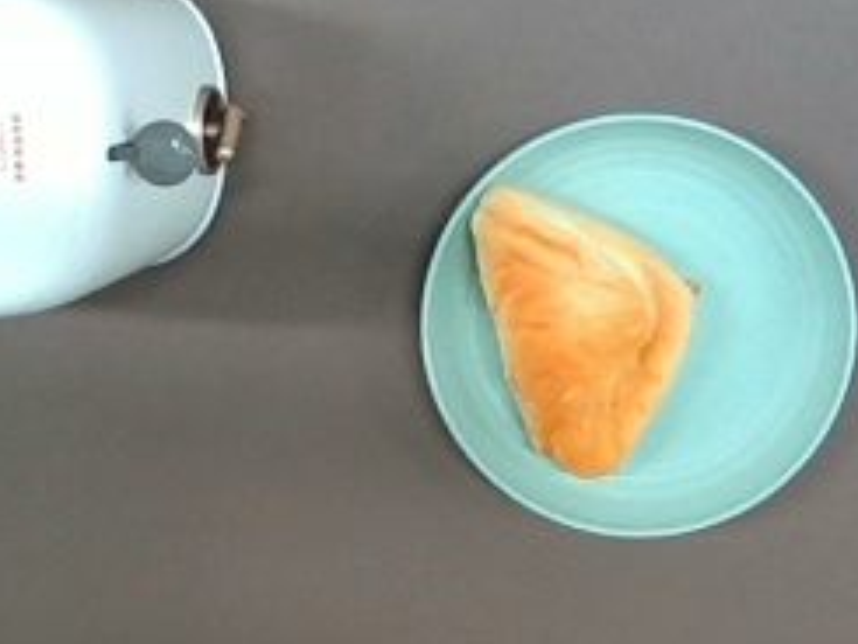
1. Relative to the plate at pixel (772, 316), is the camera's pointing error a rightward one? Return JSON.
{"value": "no"}
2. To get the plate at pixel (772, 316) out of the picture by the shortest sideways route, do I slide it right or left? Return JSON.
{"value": "right"}
